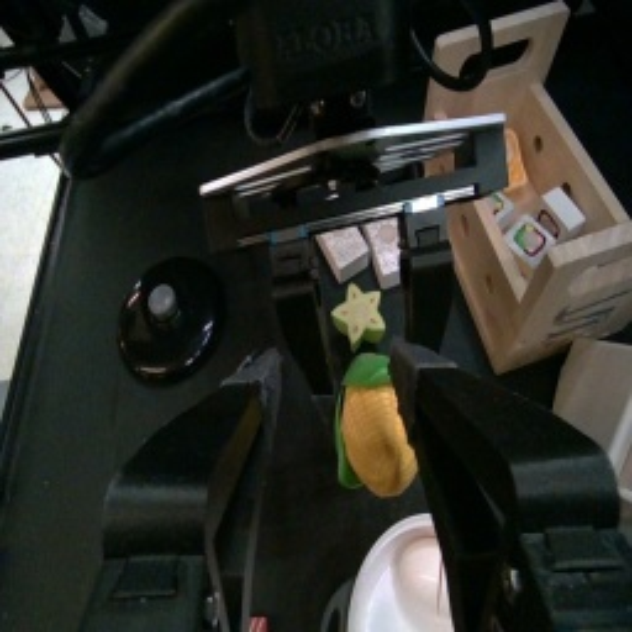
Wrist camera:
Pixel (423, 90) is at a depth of 22.7 inches.
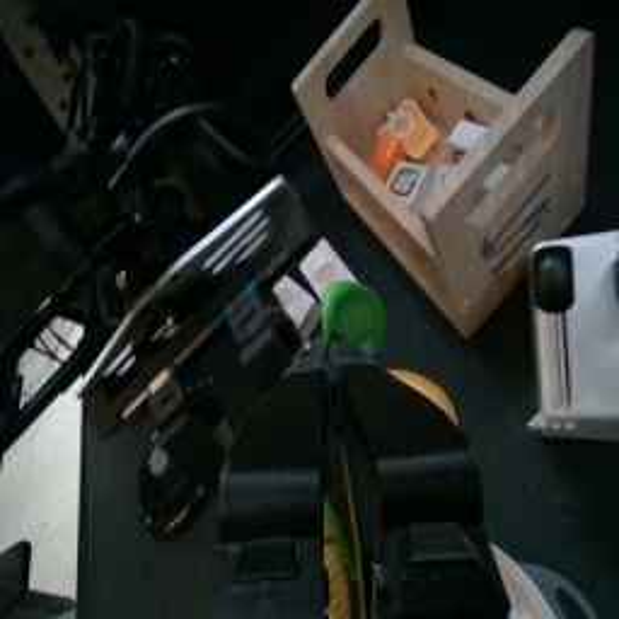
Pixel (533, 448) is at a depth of 11.5 inches.
